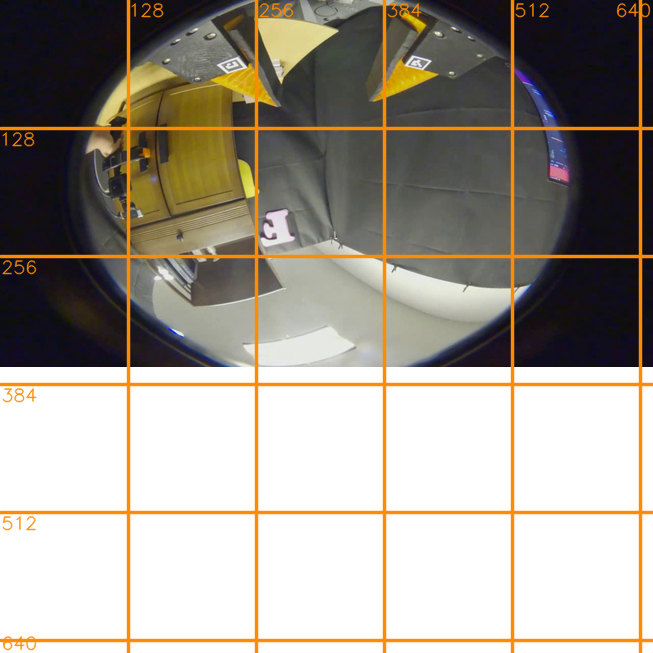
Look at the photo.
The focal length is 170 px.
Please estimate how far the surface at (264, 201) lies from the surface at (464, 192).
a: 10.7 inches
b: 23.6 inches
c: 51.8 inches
c
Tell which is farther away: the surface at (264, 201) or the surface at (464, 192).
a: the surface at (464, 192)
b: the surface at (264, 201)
b
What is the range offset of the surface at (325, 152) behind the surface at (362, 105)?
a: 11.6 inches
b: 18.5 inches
a
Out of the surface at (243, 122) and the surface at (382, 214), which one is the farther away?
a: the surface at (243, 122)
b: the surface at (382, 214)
b
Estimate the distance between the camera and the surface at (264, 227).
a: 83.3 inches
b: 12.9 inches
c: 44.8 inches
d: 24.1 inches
c
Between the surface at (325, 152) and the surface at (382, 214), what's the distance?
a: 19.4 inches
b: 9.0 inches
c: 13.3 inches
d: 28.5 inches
d
